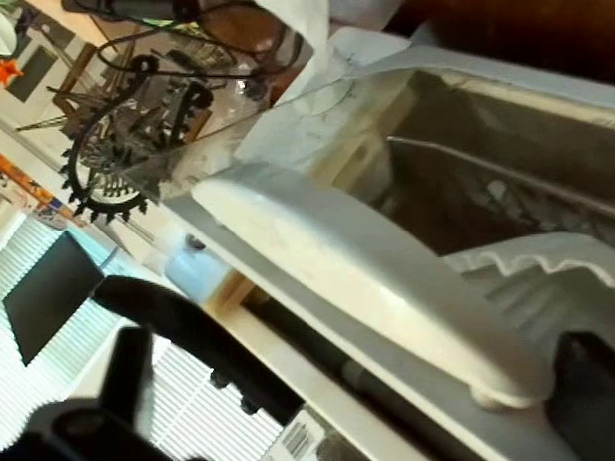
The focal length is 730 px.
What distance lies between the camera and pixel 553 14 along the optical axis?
34.3 cm

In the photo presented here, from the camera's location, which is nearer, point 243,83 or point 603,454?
point 603,454

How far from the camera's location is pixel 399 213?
420mm

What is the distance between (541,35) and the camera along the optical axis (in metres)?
0.363

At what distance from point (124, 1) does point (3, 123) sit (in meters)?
1.956

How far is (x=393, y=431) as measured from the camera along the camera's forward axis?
0.310m

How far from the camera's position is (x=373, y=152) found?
1.328ft

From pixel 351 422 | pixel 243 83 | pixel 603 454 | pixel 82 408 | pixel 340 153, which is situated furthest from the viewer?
pixel 243 83

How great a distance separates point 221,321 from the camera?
14.53 inches

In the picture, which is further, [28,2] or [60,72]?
[60,72]

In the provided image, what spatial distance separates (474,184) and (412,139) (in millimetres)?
41

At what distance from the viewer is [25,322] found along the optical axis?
2.207m

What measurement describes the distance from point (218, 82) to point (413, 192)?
0.363 metres

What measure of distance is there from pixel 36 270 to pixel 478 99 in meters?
2.251

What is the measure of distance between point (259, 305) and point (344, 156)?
0.300ft

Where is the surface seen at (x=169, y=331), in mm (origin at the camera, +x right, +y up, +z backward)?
(-71, -52, -368)

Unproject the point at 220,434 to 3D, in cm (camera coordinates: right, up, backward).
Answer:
(-28.8, -67.4, -236.2)

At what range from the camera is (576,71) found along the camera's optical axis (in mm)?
371

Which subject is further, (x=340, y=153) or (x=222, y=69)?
(x=222, y=69)

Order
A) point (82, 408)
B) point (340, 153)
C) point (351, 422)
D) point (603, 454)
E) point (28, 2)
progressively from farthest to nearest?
point (28, 2), point (340, 153), point (351, 422), point (603, 454), point (82, 408)

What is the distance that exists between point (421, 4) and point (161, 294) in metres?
0.208

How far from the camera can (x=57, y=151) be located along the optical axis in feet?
7.629

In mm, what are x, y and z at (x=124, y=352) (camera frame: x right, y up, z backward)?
(-36, -24, -139)
